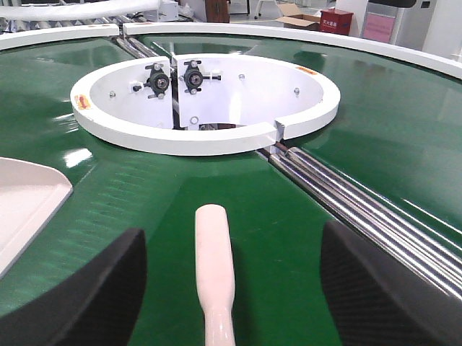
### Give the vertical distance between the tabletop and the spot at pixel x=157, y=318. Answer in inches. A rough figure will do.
It's 0 inches up.

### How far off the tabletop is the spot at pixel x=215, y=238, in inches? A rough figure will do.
Its height is 2 inches.

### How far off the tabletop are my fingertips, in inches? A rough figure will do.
I'd estimate 10 inches.

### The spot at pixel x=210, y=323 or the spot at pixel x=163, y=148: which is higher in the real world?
It's the spot at pixel x=210, y=323.

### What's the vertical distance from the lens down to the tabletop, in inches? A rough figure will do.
It's 13 inches up.

